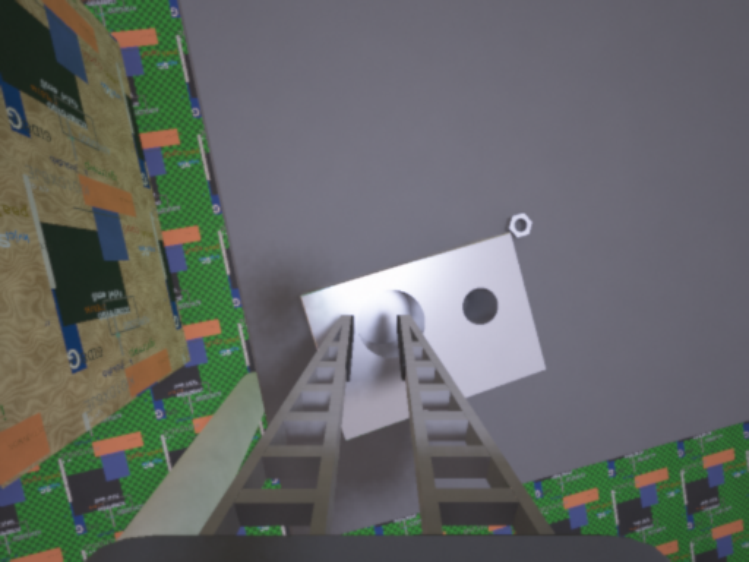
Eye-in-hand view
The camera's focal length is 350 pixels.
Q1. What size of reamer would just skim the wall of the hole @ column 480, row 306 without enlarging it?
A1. About 19 mm

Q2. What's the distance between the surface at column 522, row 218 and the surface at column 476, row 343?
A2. About 86 mm

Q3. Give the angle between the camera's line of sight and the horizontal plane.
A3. About 82 degrees

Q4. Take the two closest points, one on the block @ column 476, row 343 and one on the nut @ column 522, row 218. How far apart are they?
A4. About 17 mm

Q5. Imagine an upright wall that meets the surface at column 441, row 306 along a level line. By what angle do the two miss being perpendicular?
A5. About 0 degrees

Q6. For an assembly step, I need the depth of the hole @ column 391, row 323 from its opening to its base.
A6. About 31 mm

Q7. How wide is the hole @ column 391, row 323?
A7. About 34 mm

